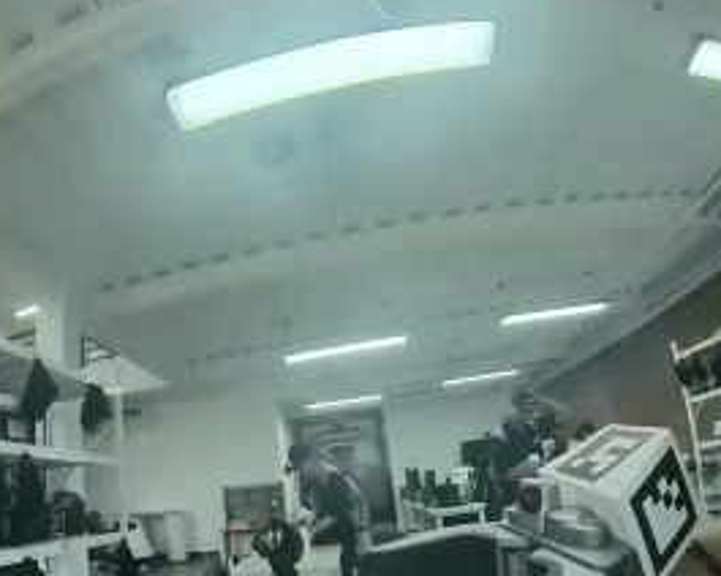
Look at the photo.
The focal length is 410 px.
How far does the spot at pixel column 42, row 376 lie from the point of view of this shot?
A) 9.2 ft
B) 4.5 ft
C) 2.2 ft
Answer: B
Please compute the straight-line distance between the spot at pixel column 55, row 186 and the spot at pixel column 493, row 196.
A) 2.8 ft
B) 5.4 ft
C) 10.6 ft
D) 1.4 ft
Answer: C
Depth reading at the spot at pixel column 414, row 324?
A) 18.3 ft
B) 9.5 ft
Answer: A
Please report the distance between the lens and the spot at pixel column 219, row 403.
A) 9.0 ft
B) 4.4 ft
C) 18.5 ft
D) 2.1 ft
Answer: C
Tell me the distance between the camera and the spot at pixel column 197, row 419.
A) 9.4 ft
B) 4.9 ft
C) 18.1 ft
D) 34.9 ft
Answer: C
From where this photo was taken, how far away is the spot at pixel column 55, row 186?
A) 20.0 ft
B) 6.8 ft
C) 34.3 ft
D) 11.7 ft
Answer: B
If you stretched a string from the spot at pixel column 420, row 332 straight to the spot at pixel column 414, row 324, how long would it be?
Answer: 0.5 ft
